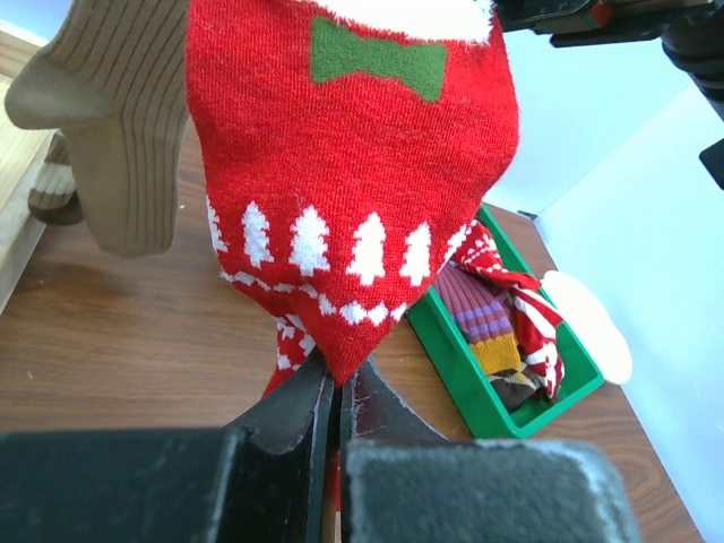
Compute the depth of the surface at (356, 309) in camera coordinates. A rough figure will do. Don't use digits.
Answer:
Nine centimetres.
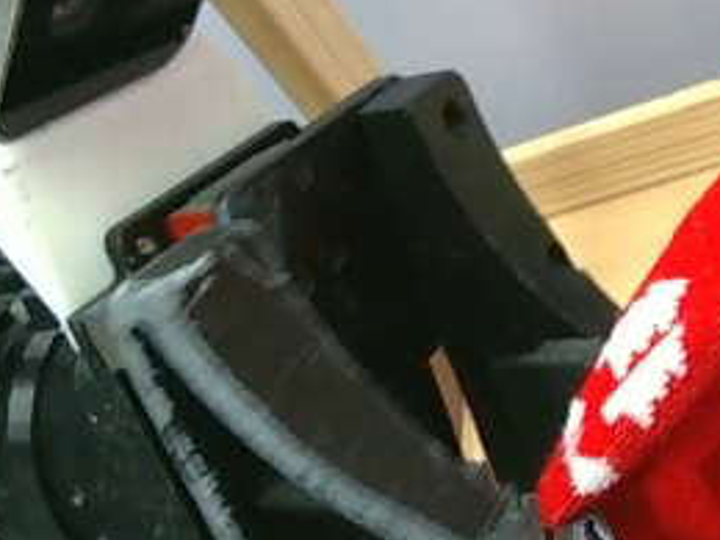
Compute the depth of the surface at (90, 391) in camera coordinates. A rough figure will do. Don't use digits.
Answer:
Seventeen centimetres.
